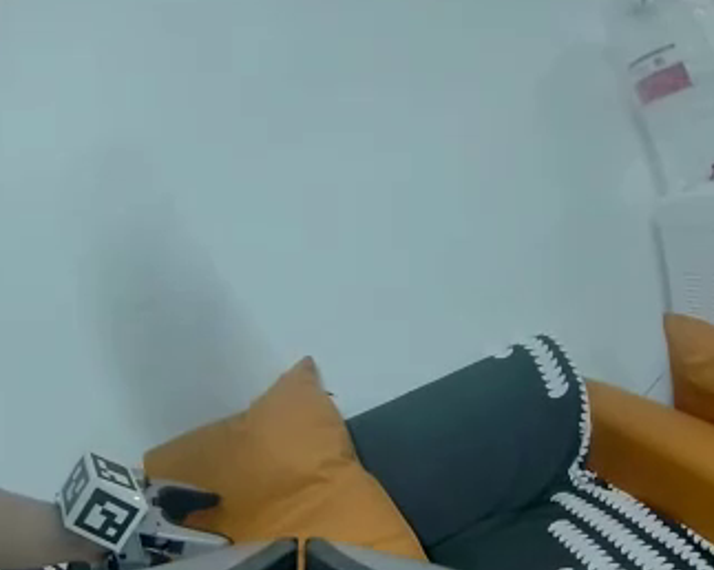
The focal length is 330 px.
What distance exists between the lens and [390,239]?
66.3 centimetres

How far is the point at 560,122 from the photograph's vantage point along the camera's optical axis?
2.402 feet

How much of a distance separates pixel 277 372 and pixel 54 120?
0.75 m

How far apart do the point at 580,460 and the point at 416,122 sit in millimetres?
746

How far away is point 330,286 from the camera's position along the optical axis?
644mm

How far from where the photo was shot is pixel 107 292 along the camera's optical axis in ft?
1.88

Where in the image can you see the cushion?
(284, 456)

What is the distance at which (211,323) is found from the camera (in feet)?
1.98

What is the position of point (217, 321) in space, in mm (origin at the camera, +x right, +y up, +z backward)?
(-266, -62, -607)

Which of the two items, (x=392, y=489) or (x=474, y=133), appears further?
(x=474, y=133)

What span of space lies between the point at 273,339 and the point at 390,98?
0.53m

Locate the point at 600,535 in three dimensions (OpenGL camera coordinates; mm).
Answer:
(440, -386, -412)

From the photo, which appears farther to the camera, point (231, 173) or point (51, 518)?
point (231, 173)

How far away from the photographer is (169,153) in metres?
0.60

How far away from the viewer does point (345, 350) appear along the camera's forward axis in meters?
0.65

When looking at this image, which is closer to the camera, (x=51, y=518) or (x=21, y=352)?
(x=51, y=518)

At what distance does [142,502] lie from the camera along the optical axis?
0.831 feet

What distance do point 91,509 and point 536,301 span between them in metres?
0.84
